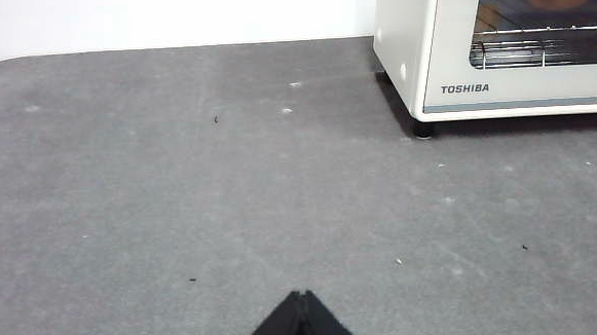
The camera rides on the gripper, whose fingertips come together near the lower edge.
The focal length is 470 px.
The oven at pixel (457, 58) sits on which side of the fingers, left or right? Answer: right
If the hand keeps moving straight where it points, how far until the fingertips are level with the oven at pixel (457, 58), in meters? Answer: 0.295 meters
